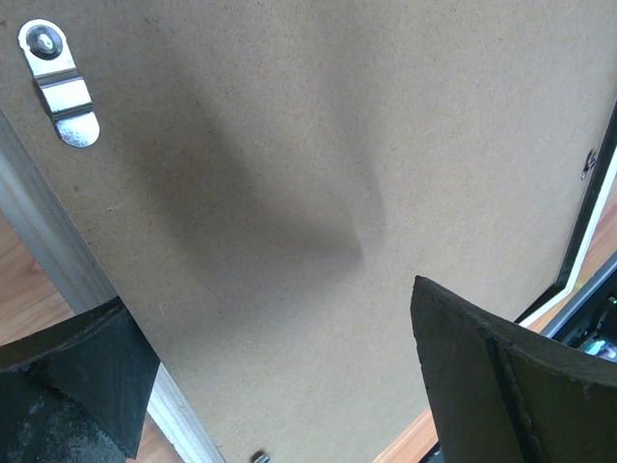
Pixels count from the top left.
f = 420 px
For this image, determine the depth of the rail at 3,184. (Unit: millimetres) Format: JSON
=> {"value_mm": 88}
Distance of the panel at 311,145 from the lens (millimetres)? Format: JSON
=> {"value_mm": 132}
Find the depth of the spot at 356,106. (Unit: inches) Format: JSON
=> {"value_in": 5.4}
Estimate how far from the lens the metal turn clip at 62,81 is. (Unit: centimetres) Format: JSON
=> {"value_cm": 8.3}
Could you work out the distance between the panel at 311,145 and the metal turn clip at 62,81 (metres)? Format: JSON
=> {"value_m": 0.071}
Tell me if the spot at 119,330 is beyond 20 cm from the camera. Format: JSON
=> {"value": false}
